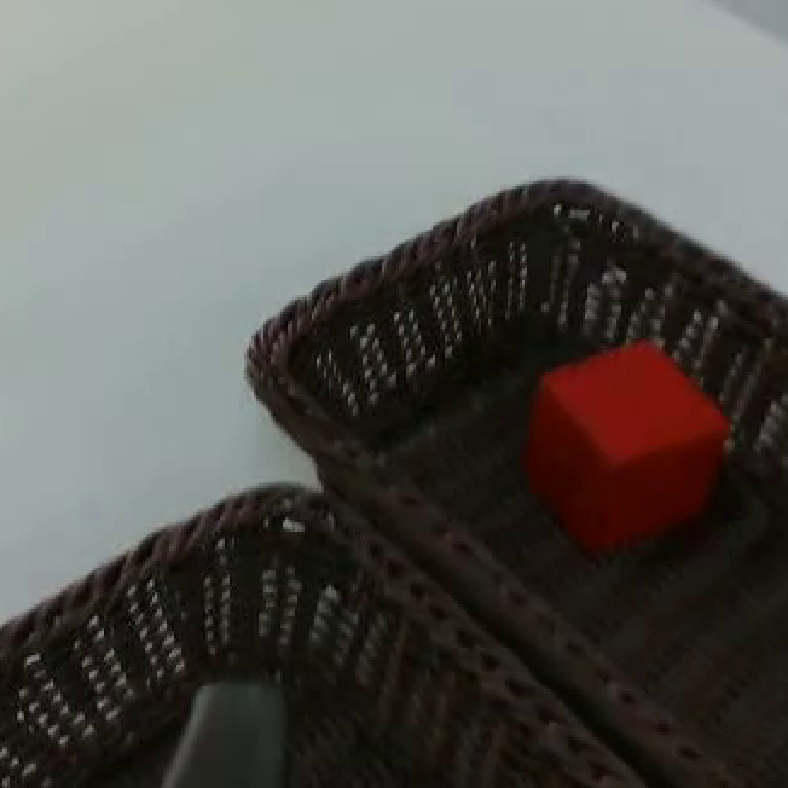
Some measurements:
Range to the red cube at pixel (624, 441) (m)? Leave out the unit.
0.524
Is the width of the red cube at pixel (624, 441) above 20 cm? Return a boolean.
False
